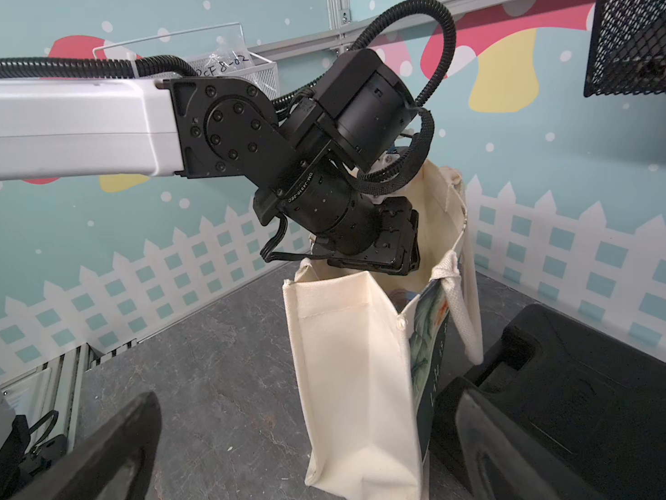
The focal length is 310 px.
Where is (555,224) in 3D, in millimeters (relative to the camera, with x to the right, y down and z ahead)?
(350, -38, 511)

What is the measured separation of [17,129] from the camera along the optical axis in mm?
159

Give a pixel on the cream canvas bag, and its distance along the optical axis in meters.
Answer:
[352,379], 0.258 meters

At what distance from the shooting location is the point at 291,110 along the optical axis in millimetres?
225

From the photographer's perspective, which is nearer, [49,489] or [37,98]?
[49,489]

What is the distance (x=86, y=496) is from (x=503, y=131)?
0.608m

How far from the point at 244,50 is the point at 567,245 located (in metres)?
0.633

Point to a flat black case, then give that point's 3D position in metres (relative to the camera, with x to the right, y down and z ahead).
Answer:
[588, 402], at (0.255, 0.143, 0.331)

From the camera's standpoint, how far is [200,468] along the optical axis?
38.4 centimetres

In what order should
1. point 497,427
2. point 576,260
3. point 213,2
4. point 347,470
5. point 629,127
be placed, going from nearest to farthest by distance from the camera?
point 497,427
point 347,470
point 629,127
point 576,260
point 213,2

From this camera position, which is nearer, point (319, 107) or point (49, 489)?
point (49, 489)

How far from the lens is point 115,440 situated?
74 mm

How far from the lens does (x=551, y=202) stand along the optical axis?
503 mm

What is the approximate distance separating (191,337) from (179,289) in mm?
150

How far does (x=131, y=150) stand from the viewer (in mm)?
181

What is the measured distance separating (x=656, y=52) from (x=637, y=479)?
1.025ft

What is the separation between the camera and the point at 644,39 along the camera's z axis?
233 millimetres

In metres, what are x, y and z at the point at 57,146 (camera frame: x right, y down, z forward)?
(-0.166, -0.057, 0.168)

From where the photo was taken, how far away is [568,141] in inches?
17.85
